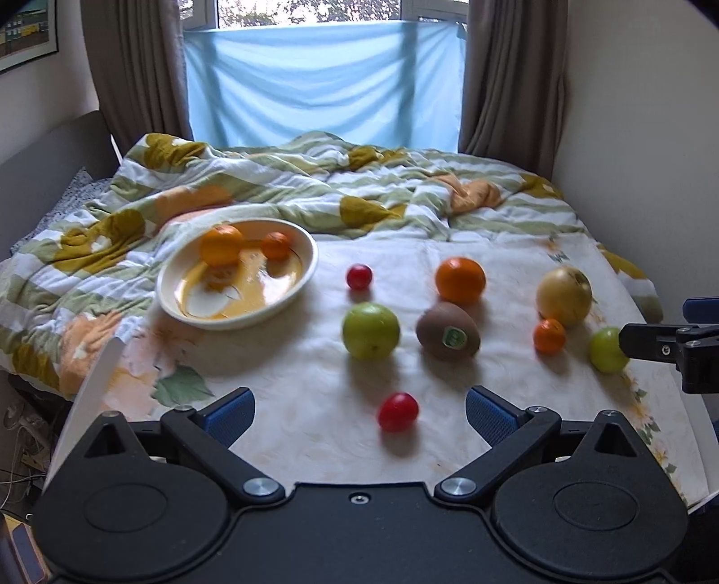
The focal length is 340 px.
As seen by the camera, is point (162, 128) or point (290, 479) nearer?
point (290, 479)

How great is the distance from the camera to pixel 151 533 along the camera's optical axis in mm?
41

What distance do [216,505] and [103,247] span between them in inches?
40.44

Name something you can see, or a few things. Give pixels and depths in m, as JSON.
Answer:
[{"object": "white cloth", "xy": [315, 360], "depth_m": 0.311}, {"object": "quilt", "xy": [270, 180], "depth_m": 0.922}, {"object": "small green fruit", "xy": [607, 349], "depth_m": 0.276}, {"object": "kiwi", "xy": [448, 330], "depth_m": 0.287}, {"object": "green apple", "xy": [371, 330], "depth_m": 0.285}, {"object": "big orange", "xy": [461, 279], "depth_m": 0.342}]

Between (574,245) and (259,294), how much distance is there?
473mm

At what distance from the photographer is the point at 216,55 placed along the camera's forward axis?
109.5 centimetres

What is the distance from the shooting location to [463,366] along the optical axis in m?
0.304

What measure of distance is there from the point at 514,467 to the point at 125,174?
1.255 meters

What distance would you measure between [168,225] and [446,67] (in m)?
1.327

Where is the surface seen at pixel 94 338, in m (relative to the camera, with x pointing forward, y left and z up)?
(0.561, 0.578, -0.054)

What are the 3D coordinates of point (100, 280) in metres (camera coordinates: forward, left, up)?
(0.675, 0.671, 0.086)

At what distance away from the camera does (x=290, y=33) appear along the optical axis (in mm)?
1061

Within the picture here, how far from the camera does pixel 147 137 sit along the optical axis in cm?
90.0

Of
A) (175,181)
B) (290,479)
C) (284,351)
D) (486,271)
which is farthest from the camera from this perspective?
(175,181)

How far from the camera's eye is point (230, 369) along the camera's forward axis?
0.986 feet

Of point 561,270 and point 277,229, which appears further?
point 277,229

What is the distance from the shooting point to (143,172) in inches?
35.17

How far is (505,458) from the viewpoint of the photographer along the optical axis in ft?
0.227
